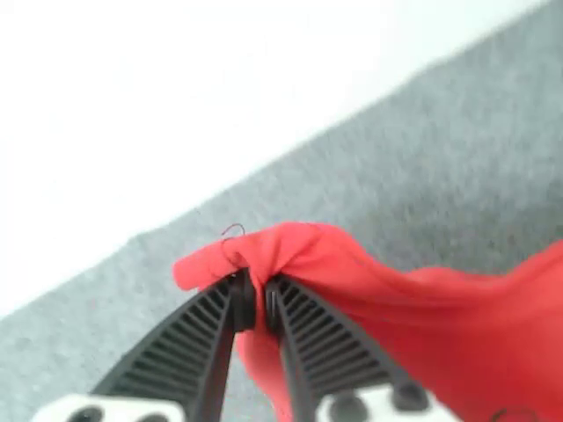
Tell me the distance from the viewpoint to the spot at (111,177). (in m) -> 0.431
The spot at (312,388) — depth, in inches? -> 3.3
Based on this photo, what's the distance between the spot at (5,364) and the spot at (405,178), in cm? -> 52.3
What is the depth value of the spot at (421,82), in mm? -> 482
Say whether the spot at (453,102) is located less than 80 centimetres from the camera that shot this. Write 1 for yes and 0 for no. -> 1
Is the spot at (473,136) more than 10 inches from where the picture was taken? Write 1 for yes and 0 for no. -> 1
